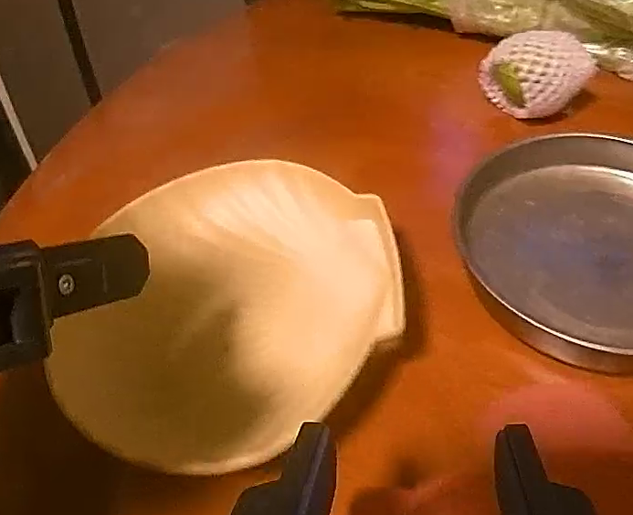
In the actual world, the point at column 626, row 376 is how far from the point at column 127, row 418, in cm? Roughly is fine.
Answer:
18
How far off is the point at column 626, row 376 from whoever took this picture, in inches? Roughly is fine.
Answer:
7
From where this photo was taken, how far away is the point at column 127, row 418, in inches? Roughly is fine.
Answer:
7
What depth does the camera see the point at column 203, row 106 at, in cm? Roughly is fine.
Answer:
38
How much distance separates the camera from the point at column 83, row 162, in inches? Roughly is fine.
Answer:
14
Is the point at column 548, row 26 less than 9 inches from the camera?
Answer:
No.
